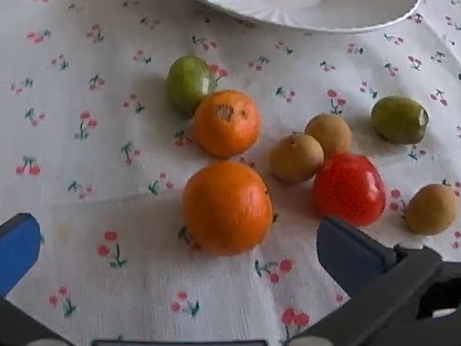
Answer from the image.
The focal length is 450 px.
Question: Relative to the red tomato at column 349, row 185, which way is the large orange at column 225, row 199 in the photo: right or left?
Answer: Left.

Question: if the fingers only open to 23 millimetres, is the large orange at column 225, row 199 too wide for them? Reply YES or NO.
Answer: YES.

